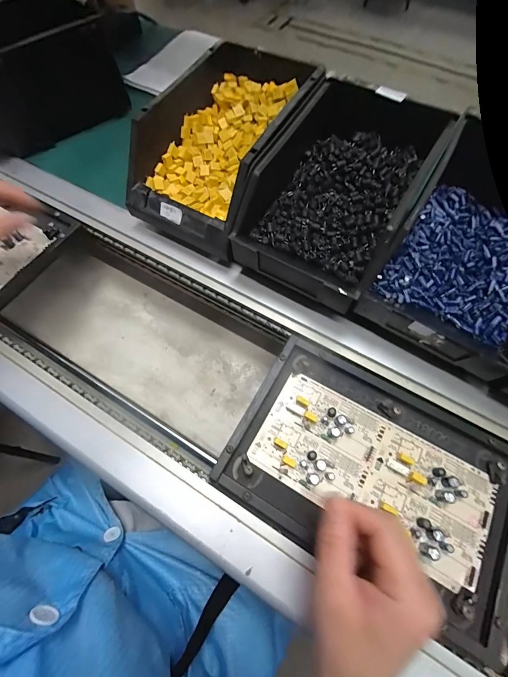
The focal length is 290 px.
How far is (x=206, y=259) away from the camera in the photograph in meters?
0.37

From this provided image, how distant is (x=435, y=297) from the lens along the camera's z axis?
1.054 ft

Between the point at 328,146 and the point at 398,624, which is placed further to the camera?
the point at 328,146

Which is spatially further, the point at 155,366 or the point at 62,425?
the point at 155,366

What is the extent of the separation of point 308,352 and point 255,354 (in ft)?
0.45

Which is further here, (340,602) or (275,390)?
(275,390)

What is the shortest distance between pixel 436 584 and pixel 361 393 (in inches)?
6.55

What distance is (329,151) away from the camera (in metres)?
0.37

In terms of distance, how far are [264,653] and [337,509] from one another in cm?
31.6

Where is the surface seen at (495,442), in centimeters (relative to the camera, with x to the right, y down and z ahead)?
(22.9, 9.9, 28.0)

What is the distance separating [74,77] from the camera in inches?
17.92

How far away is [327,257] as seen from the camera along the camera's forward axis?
331 millimetres

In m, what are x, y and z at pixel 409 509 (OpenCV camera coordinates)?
(0.141, 0.154, 0.266)

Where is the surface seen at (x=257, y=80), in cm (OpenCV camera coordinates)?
(0.5, -34.9, 39.8)

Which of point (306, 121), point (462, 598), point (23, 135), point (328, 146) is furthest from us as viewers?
point (23, 135)

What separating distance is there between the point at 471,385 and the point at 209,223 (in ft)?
1.08

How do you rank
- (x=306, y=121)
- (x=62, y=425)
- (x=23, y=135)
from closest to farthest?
(x=62, y=425), (x=306, y=121), (x=23, y=135)

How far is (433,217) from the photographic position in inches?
13.69

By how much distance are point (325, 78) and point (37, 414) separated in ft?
1.57

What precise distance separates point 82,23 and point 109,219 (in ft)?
0.87

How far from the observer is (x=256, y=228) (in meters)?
0.33

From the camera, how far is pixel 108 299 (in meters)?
0.49

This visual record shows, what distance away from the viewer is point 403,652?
0.547ft
